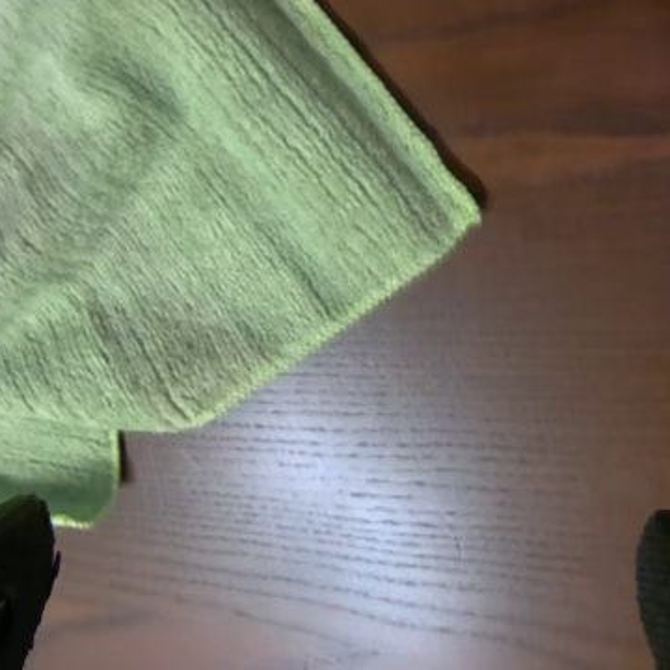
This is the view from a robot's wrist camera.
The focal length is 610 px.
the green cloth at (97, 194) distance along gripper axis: 14.6 centimetres
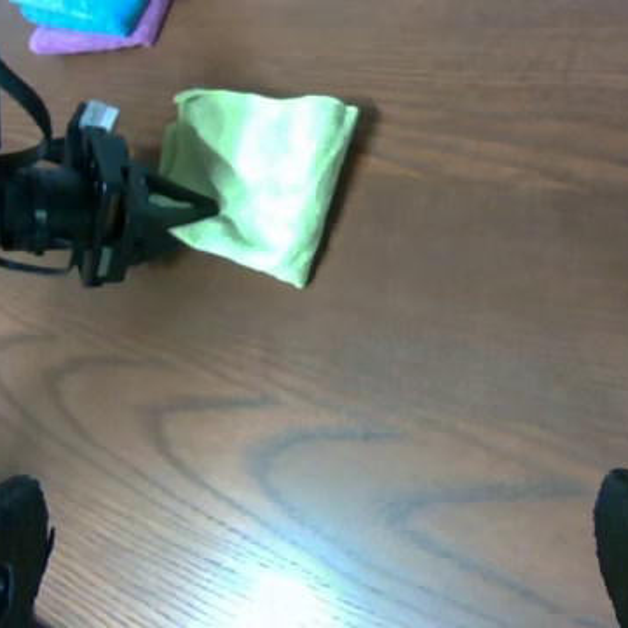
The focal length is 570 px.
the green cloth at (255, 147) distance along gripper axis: 35.9 centimetres
